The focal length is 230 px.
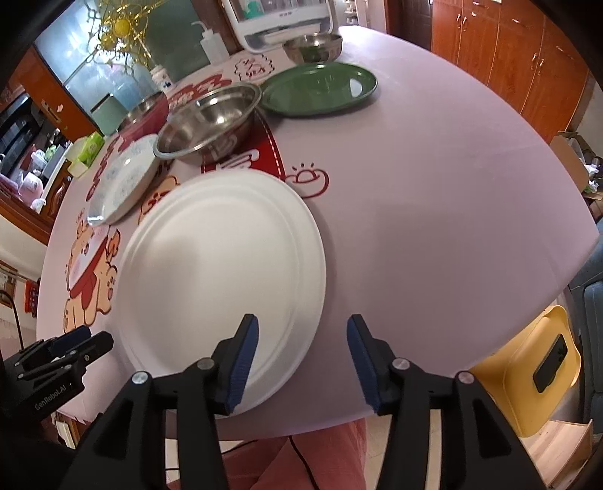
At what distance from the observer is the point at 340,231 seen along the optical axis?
182mm

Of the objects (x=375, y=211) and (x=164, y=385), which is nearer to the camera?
(x=164, y=385)

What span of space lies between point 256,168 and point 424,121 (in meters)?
0.211

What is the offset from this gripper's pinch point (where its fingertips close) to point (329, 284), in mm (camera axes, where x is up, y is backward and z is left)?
(18, -39, -19)

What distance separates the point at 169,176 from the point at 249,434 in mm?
314

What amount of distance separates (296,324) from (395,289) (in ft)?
0.248

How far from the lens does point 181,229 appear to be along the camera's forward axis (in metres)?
0.209

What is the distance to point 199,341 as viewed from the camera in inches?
6.59

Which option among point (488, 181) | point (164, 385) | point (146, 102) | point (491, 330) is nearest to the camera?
point (164, 385)

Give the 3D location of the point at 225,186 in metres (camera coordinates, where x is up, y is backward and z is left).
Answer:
(0.071, -0.206, 0.075)

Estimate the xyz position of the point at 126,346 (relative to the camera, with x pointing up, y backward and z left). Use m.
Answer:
(-0.083, -0.161, 0.170)

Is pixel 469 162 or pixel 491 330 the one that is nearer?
pixel 491 330

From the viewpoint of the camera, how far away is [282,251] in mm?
176

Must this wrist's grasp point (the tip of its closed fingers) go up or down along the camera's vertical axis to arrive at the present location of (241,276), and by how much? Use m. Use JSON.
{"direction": "up", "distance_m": 0.023}

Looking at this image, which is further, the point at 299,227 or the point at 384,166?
the point at 384,166

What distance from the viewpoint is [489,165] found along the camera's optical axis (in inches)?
6.93

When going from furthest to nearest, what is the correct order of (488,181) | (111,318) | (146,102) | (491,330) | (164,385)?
(146,102) > (111,318) > (488,181) > (491,330) > (164,385)

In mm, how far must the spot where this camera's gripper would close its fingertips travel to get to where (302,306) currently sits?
19

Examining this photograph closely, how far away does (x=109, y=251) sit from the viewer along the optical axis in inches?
9.58

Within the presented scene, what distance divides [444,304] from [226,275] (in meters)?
0.172

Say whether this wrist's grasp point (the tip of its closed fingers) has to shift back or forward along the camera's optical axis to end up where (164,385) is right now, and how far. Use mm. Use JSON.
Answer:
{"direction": "back", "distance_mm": 65}

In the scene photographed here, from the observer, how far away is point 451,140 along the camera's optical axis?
197mm

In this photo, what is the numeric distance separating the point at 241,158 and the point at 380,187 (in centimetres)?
15.9

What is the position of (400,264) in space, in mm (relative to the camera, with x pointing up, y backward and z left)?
(-4, -163, -74)

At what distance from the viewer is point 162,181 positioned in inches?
10.43

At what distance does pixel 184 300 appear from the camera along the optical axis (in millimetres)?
182

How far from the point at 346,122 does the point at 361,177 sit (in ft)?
0.303
